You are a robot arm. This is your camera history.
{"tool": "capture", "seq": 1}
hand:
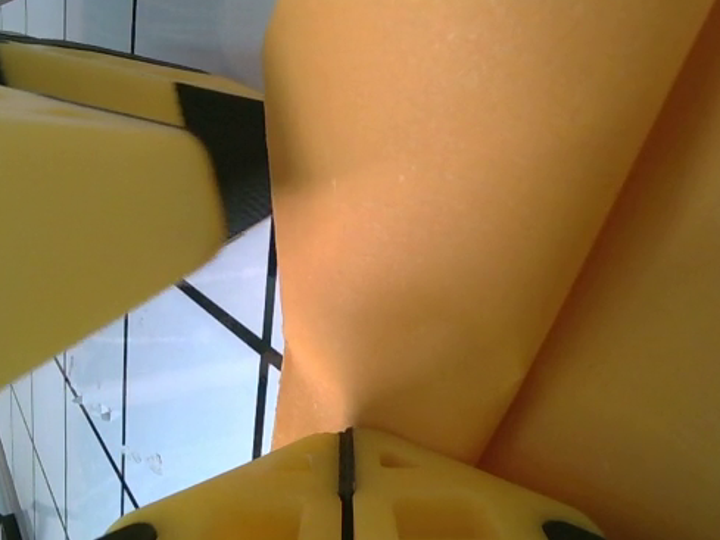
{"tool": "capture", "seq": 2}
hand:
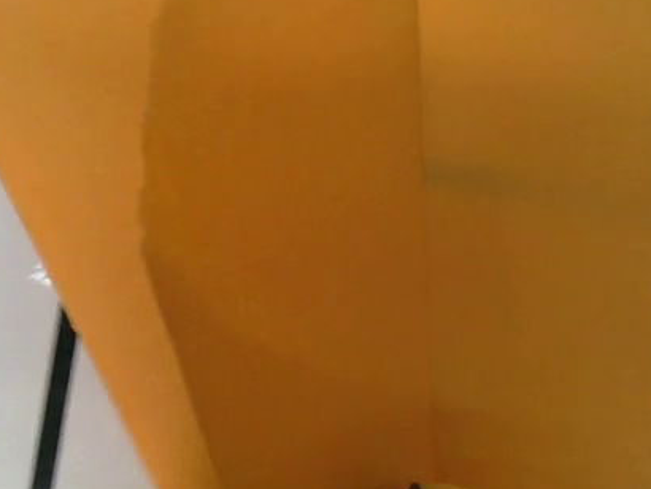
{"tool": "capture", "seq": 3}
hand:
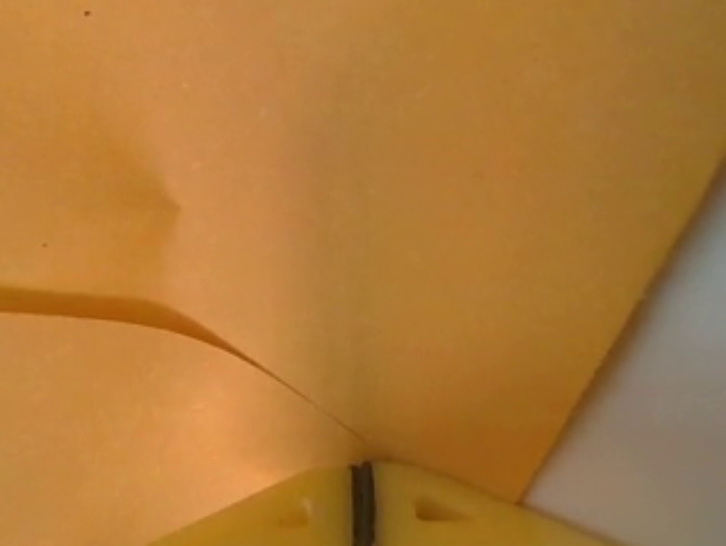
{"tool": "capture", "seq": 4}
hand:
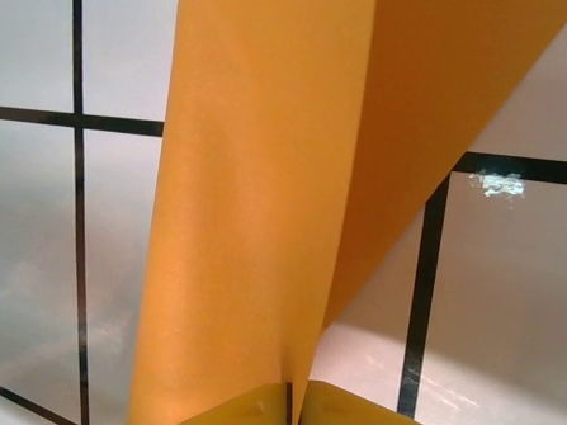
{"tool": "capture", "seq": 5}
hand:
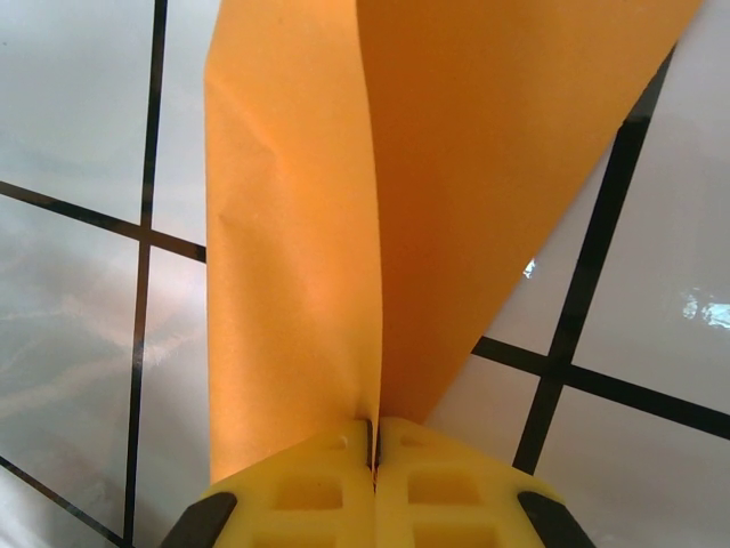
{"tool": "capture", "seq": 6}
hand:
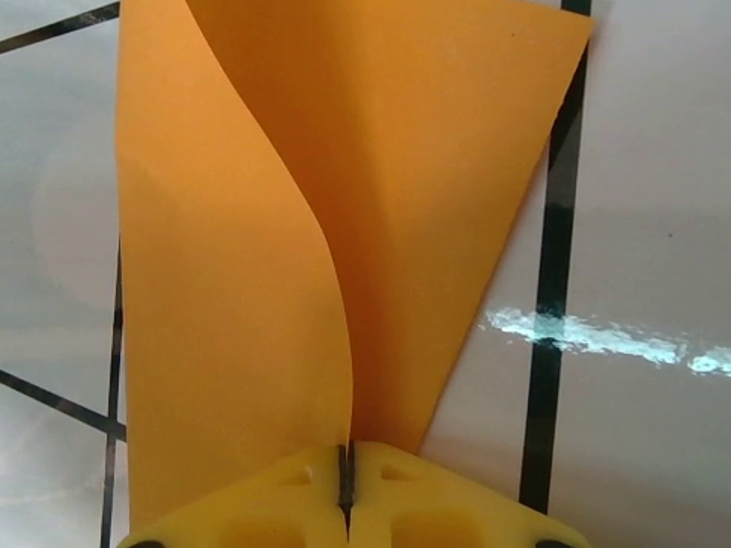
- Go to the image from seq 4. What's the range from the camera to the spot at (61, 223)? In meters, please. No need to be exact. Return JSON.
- {"result_m": 0.15}
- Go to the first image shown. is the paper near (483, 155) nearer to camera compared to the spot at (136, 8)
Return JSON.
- {"result": true}
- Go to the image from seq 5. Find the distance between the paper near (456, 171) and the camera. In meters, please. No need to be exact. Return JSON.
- {"result_m": 0.07}
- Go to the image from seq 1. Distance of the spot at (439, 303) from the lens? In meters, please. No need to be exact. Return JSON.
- {"result_m": 0.09}
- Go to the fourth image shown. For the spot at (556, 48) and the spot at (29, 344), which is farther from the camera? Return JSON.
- {"result": "spot at (29, 344)"}
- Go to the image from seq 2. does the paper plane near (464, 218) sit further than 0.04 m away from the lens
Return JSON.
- {"result": true}
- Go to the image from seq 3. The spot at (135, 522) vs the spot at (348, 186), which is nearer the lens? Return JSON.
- {"result": "spot at (348, 186)"}
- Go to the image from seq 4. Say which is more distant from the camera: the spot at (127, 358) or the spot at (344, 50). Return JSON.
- {"result": "spot at (127, 358)"}
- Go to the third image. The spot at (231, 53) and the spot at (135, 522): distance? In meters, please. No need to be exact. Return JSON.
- {"result_m": 0.06}
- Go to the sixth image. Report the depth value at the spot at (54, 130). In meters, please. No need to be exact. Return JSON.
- {"result_m": 0.16}
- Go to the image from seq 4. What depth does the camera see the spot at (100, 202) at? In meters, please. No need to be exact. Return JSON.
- {"result_m": 0.14}
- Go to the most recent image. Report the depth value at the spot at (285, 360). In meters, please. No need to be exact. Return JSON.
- {"result_m": 0.10}
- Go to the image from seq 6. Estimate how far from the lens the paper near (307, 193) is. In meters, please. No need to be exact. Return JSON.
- {"result_m": 0.10}
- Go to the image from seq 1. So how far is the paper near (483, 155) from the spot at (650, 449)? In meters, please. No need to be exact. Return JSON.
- {"result_m": 0.04}
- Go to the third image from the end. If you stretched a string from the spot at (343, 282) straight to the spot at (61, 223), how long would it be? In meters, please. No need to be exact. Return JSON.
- {"result_m": 0.09}
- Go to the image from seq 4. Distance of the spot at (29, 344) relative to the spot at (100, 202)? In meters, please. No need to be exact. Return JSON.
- {"result_m": 0.06}
